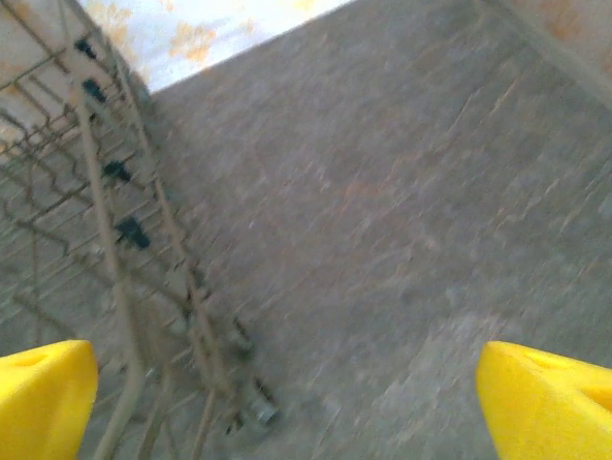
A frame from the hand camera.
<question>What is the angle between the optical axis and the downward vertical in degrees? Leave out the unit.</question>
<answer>34</answer>
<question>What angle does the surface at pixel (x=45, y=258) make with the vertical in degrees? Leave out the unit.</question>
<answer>88</answer>
